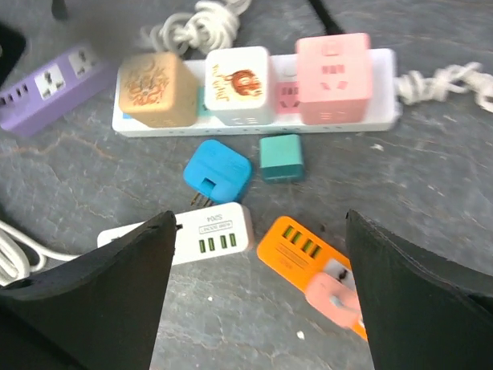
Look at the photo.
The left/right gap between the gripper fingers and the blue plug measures forty-six millimetres to the left.
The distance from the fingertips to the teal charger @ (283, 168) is one hundred ninety-seven millimetres.
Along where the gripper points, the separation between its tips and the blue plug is one hundred fifty-seven millimetres.
